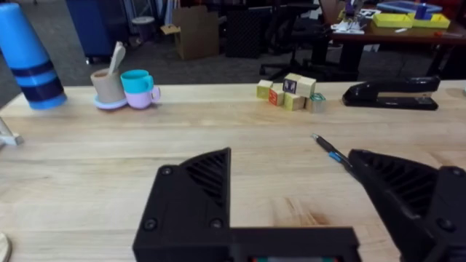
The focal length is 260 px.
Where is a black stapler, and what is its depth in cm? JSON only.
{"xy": [405, 94], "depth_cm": 54.8}
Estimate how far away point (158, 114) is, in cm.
55.1
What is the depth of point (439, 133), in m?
0.488
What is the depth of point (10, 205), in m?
0.366
